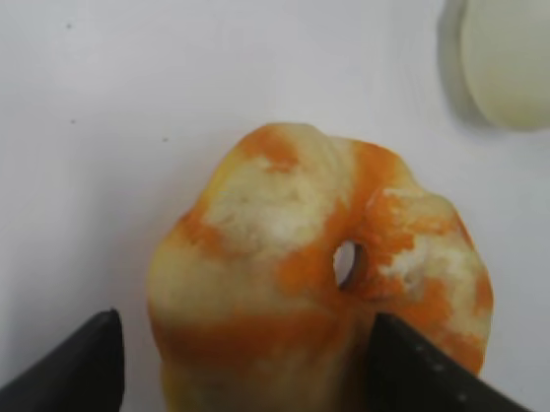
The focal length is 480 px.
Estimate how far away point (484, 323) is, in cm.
12.5
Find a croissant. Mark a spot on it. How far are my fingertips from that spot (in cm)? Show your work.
Where the fingertips would meet: at (246, 353), depth ≈ 12.0 cm
Croissant: at (313, 295), depth ≈ 10.3 cm
Ahead = object depth - fingertip depth = 10.3 - 12.0 = -1.7 cm
Right of the fingertips ≈ 1.4 cm
Down from the fingertips ≈ -1.7 cm
Straight-line distance = √(ahead² + right² + down²) = √((-1.7)² + 1.4² + (-1.7)²) = 2.8 cm
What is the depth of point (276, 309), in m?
0.099
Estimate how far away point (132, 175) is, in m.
0.124
